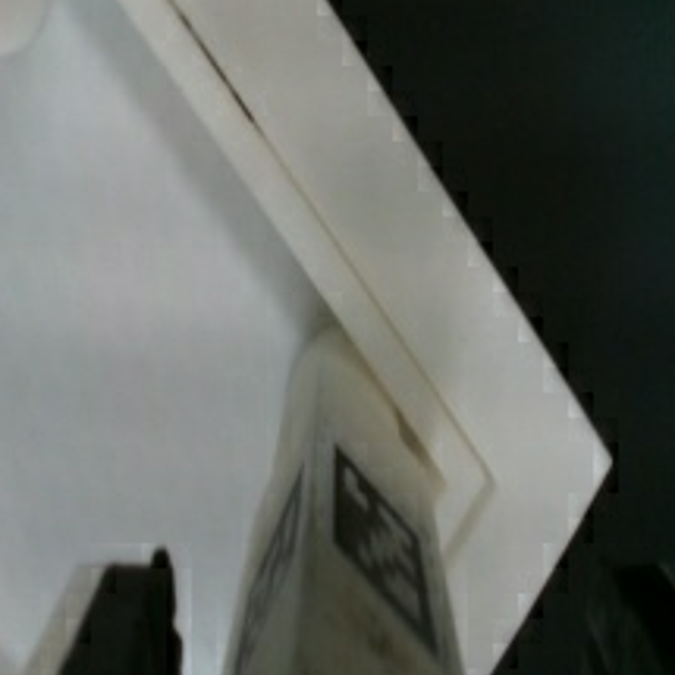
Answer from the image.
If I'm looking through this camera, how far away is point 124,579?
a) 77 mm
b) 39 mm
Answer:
a)
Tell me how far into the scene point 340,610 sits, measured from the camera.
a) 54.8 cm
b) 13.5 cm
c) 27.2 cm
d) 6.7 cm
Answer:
d)
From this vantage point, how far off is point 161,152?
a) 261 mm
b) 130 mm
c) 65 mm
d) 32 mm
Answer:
b)
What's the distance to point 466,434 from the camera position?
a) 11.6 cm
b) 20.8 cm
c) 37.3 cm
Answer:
a)
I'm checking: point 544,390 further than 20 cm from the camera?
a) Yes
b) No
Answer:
b)
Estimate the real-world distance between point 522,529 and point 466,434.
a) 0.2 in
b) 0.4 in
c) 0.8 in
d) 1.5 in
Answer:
c)
